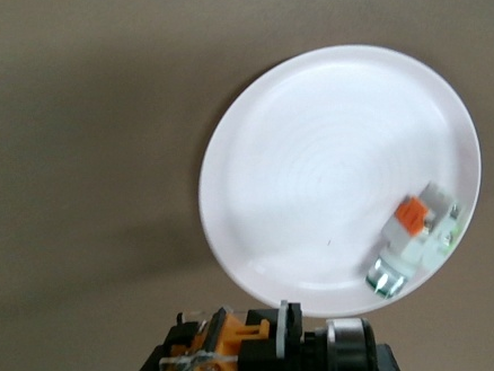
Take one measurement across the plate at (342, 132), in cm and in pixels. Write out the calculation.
Actual size: about 18.7 cm
Opposite edges: (248, 291), (430, 69)
Apparent size = sqrt((430 - 248)^2 + (291 - 69)^2) = 287 px
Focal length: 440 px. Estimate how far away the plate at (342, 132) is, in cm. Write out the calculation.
Depth = focal length * actual size / apparent size = 440 * 18.7 / 287 = 28.7 cm
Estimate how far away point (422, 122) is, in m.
0.288
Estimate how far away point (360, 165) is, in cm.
29.4
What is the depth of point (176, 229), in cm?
29.3
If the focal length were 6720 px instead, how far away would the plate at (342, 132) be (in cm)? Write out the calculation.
Depth = focal length * actual size / apparent size = 6720 * 18.7 / 287 = 437.9 cm
